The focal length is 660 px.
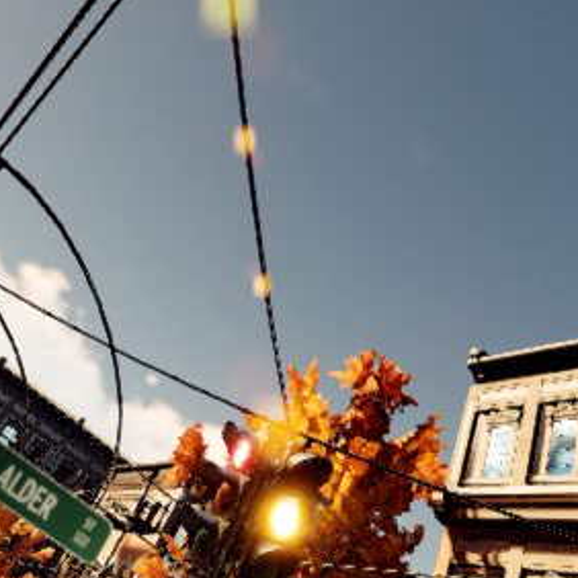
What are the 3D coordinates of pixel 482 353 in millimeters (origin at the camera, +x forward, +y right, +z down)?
(18270, 5164, 1639)

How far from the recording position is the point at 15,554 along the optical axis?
22251 mm

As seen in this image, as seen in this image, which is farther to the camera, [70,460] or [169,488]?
[70,460]

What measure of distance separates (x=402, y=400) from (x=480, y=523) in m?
3.86

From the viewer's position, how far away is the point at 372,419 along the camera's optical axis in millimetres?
13385

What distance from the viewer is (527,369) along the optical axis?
1720cm

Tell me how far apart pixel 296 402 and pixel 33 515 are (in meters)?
8.76

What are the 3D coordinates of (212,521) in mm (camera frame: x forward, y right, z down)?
(4035, -470, 1357)

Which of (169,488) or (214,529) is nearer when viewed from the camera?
(214,529)

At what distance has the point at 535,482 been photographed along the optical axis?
1493cm

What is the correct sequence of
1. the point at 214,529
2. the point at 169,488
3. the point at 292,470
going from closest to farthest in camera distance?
1. the point at 214,529
2. the point at 292,470
3. the point at 169,488

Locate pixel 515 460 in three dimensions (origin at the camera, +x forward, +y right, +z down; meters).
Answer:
(15.77, 5.12, 3.81)

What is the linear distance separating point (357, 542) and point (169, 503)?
14484mm

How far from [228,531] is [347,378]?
395 inches

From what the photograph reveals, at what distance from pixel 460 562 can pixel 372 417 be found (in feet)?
14.5

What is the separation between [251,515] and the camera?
447 centimetres

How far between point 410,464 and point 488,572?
3.18 m

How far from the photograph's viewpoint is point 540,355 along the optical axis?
55.0 ft

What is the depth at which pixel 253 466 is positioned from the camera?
425cm

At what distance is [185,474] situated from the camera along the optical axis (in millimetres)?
13246

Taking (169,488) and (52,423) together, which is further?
(52,423)

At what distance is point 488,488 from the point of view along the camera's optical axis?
1534cm

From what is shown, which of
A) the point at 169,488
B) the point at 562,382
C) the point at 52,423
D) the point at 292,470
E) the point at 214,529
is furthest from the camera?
the point at 52,423
